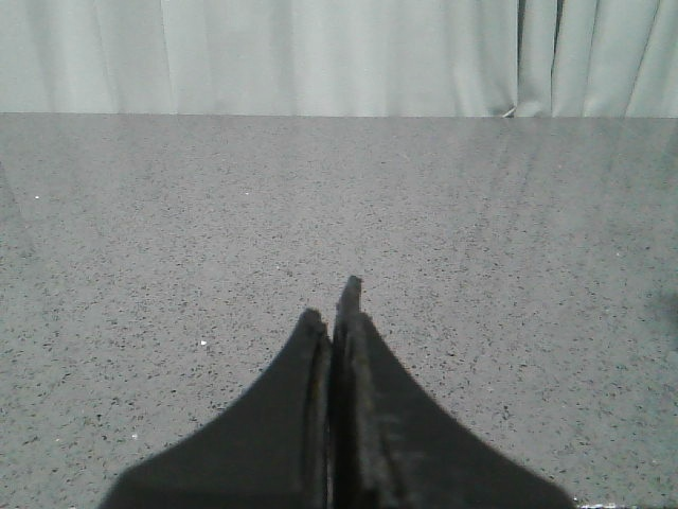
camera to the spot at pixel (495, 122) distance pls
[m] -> 0.794 m.
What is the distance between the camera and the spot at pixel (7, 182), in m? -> 0.582 m.
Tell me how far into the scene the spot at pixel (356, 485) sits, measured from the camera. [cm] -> 7.2 cm.
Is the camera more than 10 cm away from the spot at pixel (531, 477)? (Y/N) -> N.
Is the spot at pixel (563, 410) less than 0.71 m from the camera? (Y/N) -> Y.
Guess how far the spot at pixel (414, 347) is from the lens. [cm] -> 36.2 cm.
